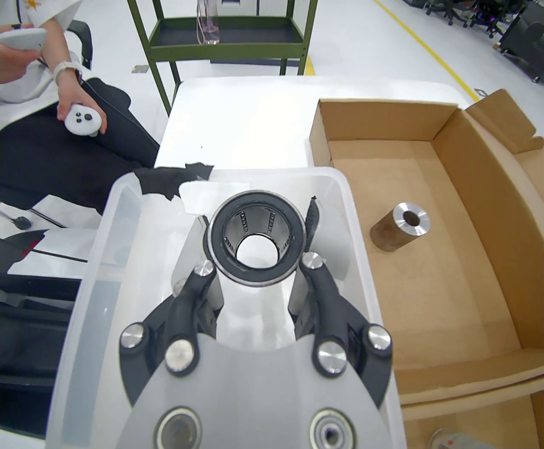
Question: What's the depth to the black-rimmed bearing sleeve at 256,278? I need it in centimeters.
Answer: 9.8 cm

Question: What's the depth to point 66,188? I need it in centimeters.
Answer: 41.8 cm

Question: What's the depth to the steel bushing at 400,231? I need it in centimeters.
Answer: 19.7 cm

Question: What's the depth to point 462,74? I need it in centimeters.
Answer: 161.6 cm

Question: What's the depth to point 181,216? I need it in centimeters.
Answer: 23.8 cm

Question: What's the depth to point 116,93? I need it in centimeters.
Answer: 55.8 cm

